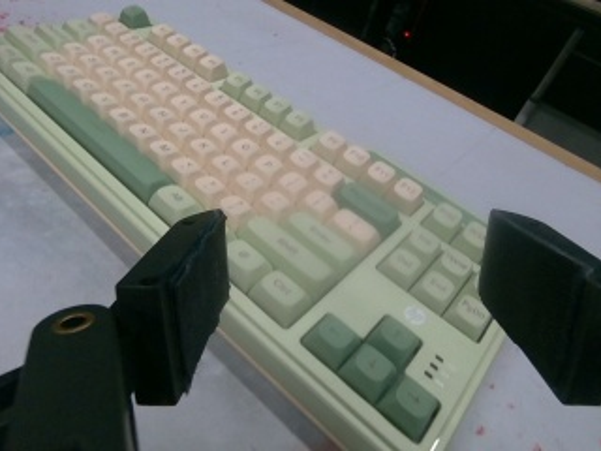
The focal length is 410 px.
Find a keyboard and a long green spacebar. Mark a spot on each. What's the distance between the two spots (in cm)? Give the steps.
Keyboard: pixel (175, 139), depth ≈ 23.2 cm
Long green spacebar: pixel (94, 136), depth ≈ 21.5 cm
Offset in the image plane ≈ 3.7 cm
Depth offset = 23.2 − 21.5 = 1.7 cm
Total distance = √(offset in the image plane² + depth offset²) = √(3.7² + 1.7²) = 4.1 cm
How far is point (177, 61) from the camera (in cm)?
30.2
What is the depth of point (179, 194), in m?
0.199
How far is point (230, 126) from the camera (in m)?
0.247
